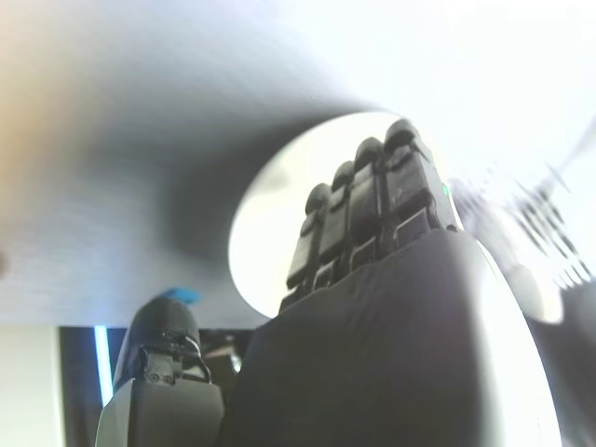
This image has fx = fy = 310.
Not the pixel distance, the real one: how far is pixel (250, 27) from pixel (181, 62)? Reply in plain English. Approximately 34 millimetres.
Not the pixel distance, the real one: how far is pixel (88, 420) from pixel (192, 53)? Reply in plain English. Approximately 585 millimetres.
Not the pixel distance, the real one: how far is pixel (285, 101) from pixel (576, 137)? Reply in plain English. Approximately 421 millimetres.
From this vantage point, how far off is pixel (88, 420)? Reply in plain English. About 470 millimetres.
